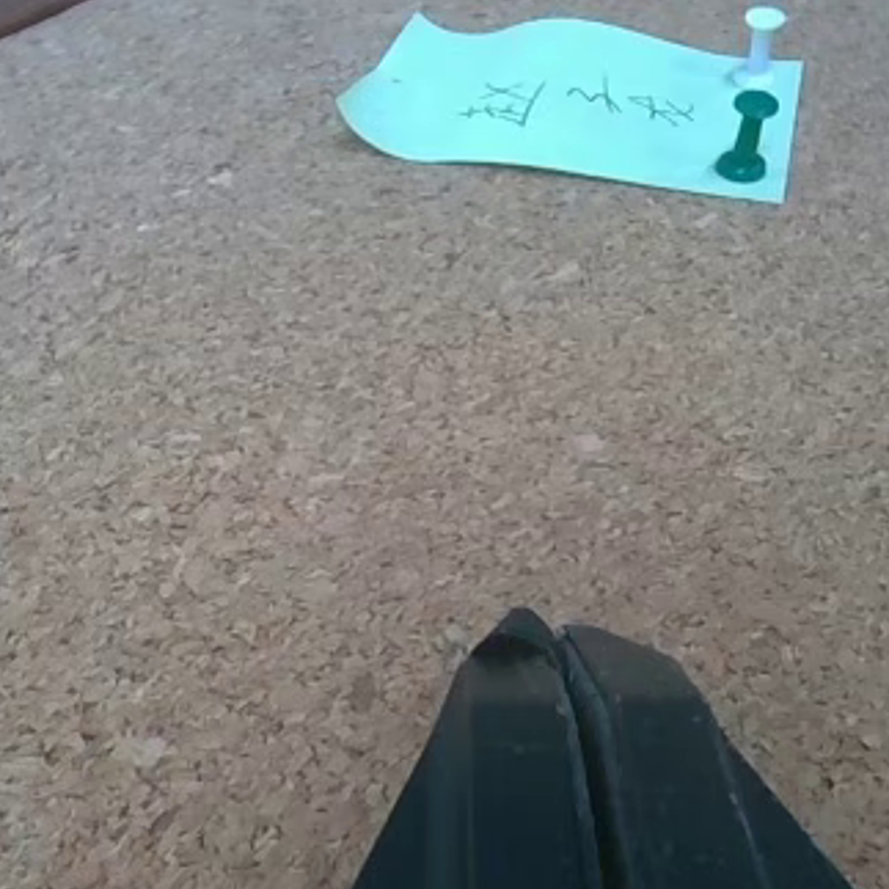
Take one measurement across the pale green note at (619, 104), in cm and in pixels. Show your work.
True size ≈ 7.5 cm
Opposite edges: (367, 75), (794, 125)
Size in the image = √((794 - 367)² + (125 - 75)²) = 430 px
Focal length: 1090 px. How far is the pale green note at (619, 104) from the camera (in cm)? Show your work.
Distance = focal length · true size / size in the image = 1090 · 7.5 / 430 = 19.0 cm
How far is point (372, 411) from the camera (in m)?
0.135
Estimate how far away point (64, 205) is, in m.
0.170
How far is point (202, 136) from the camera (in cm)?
18.4
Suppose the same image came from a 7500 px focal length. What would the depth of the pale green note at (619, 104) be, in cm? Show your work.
Distance = focal length · true size / size in the image = 7500 · 7.5 / 430 = 130.8 cm
